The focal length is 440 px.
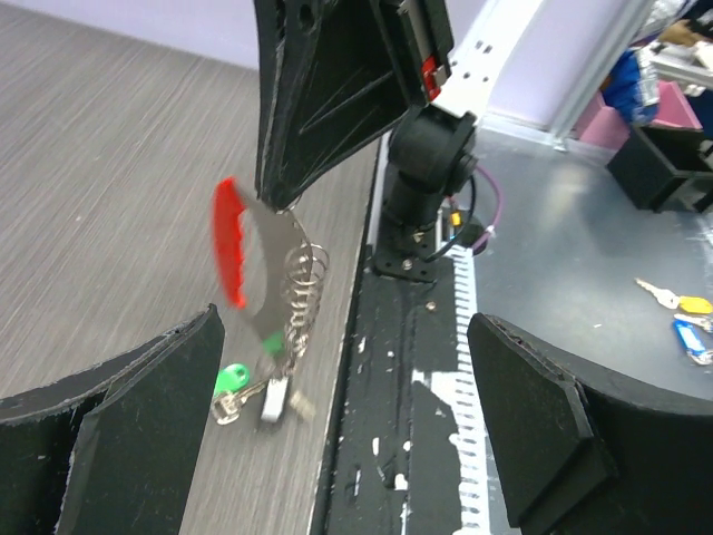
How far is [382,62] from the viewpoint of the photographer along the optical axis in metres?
0.182

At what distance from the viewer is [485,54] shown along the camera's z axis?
0.403 metres

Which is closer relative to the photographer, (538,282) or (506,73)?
(538,282)

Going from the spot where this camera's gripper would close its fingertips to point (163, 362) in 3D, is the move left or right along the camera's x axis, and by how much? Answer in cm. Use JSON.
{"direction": "left", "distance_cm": 4.2}

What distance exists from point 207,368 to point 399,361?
0.976 feet

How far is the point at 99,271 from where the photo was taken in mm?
407

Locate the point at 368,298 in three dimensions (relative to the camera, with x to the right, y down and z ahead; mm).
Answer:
(11, 29, 451)

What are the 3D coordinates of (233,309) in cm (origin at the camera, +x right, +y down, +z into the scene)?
(-11.6, 3.7, 41.1)

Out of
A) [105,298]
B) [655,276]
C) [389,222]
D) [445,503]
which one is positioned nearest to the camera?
[445,503]

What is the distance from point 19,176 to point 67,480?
51.6cm

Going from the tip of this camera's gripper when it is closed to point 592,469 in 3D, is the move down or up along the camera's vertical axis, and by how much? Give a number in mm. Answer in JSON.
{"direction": "down", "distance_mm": 17}

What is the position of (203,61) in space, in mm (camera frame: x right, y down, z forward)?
(-237, -320, 667)

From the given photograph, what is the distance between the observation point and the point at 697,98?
1.105m

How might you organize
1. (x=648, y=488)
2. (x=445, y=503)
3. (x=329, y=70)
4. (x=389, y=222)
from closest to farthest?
(x=648, y=488), (x=329, y=70), (x=445, y=503), (x=389, y=222)

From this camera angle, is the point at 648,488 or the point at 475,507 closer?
the point at 648,488

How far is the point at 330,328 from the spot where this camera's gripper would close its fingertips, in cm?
27.4

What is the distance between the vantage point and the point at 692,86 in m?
1.033

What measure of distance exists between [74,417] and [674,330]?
2.000 ft

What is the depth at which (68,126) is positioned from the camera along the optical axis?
518mm

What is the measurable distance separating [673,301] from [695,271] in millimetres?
90

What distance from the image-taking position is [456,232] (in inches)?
21.33

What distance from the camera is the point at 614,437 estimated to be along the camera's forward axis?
2.75 inches

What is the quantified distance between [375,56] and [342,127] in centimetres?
3.4

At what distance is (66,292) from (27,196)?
0.442 ft

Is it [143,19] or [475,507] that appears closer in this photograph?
[475,507]

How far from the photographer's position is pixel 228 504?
31.3 cm

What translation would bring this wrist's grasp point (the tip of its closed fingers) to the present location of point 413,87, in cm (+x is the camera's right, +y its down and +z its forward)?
(2.8, -9.8, 4.2)
